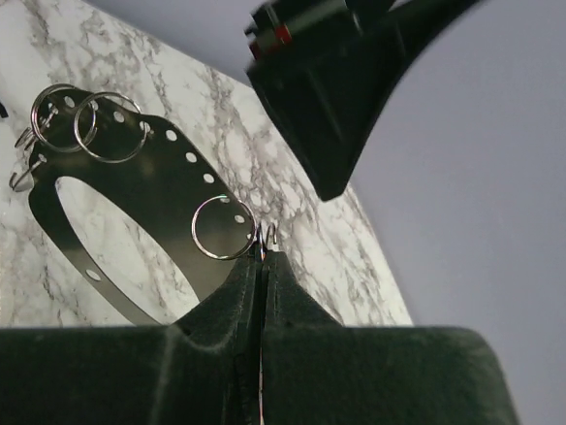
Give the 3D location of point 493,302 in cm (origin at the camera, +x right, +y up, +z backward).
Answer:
(37.3, -15.8, -66.7)

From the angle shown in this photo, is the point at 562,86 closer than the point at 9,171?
No

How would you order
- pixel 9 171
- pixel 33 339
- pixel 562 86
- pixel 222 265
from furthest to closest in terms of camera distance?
pixel 562 86, pixel 9 171, pixel 222 265, pixel 33 339

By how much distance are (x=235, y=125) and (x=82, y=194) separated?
1.090 ft

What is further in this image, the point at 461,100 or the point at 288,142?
the point at 461,100

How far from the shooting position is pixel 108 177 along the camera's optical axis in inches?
5.67

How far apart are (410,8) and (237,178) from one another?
1.495 ft

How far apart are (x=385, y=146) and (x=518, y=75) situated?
28.3 centimetres

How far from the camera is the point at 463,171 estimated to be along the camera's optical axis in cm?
73.3

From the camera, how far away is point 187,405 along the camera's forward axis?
0.04 metres

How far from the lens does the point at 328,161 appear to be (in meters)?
0.19

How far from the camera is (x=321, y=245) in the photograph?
65.5 cm

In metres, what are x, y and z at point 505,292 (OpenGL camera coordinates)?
(0.387, -0.139, -0.655)

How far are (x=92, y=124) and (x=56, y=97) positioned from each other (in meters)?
0.02

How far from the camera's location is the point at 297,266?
1.883ft

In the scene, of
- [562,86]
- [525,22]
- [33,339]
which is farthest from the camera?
[525,22]

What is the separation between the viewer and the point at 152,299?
14.82 inches

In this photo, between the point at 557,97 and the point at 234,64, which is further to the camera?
the point at 234,64

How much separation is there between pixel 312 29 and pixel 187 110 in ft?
1.53

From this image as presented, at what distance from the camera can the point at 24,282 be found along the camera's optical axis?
304 mm

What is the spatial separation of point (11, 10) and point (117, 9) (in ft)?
0.70

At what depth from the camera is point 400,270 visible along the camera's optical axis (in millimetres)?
796

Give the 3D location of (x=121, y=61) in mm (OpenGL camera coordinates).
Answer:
(-230, 214, -535)
